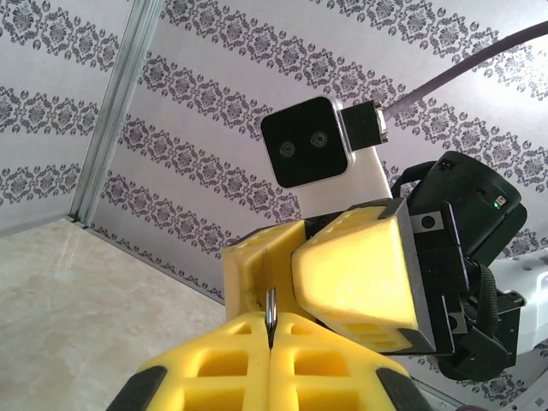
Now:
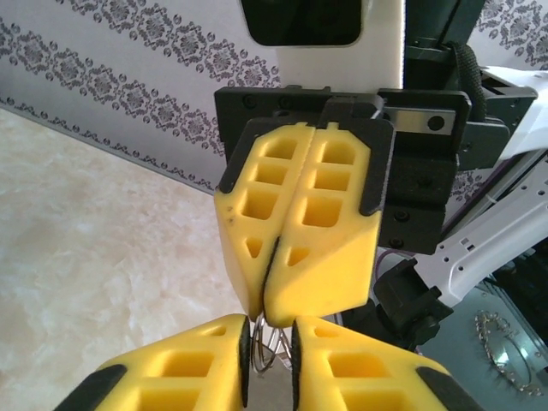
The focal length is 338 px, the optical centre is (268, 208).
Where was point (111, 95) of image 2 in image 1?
[170, 223]
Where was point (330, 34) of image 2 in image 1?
moved
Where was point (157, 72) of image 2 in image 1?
[211, 206]
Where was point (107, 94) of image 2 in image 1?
[167, 222]
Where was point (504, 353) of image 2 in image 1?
out of view
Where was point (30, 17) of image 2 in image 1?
[121, 165]
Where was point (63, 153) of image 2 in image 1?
[123, 271]
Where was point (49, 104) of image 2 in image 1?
[119, 229]
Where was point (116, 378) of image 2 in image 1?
on the gripper
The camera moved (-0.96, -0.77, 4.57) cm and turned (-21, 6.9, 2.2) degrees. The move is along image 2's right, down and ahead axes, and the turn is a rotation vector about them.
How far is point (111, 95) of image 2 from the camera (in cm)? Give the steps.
Same point in image 1: (170, 223)
Lens distortion: small
With the camera's turn undone = (170, 223) rotated by (21, -6.9, -2.2) degrees = (115, 98)
Shift in x = 115 − 111 = 4 px, too small to triangulate
Estimated depth ≈ 61.3 cm
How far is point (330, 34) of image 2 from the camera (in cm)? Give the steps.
Same point in image 1: it moved, so can't triangulate
Estimated depth ≈ 11.4 cm
